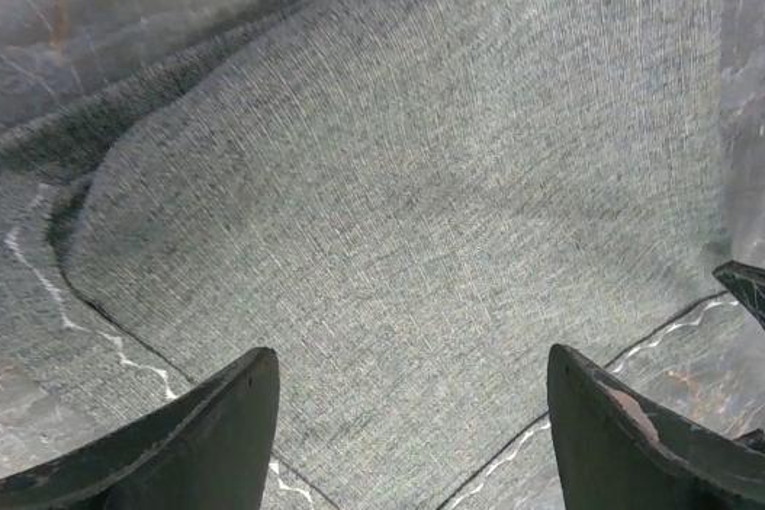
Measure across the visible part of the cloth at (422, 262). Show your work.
Physical size ≈ 25.7 cm
Edges: (96, 418), (716, 122)
Size in pixels = √((716 - 96)² + (418 - 122)²) = 687 px
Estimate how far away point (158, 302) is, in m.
0.18
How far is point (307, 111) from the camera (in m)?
0.18
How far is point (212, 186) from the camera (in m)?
0.17
